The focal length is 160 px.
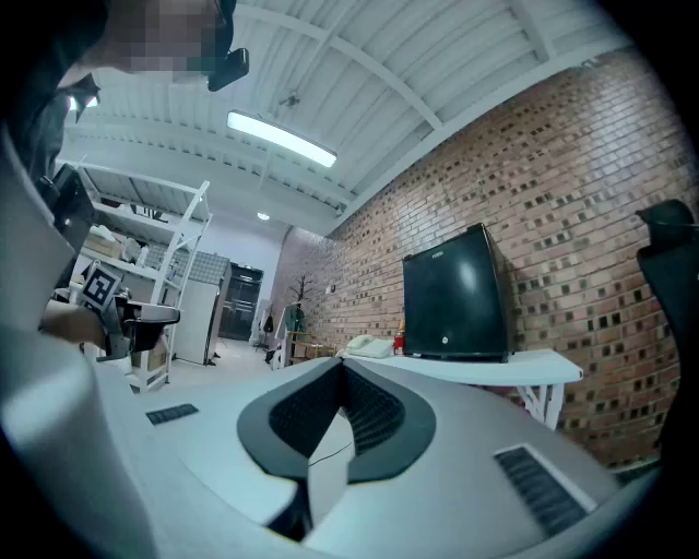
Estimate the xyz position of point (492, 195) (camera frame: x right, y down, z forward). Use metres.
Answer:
(0.915, -0.525, 0.796)

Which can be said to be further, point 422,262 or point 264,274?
point 264,274

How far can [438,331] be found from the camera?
0.58m

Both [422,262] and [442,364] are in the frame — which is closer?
[442,364]

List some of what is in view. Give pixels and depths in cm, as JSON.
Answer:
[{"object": "monitor", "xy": [452, 295], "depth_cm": 56.4}, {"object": "telephone", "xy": [368, 347], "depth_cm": 72.4}]

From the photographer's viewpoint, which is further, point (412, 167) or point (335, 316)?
point (335, 316)

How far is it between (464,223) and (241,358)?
4.27 metres

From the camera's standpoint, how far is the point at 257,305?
6.05 m

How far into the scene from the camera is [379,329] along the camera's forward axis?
1.36 meters

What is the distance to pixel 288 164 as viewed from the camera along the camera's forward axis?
6.319ft

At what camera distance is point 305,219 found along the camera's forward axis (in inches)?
101.28

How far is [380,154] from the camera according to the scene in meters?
1.80

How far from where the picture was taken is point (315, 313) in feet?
8.17

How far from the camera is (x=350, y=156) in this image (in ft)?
6.12

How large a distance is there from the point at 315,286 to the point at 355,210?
4.536 feet

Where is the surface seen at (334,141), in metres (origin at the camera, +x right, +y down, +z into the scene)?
(-0.171, -1.662, 1.670)

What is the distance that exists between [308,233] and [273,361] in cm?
295.3

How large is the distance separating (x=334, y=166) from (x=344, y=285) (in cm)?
163.4
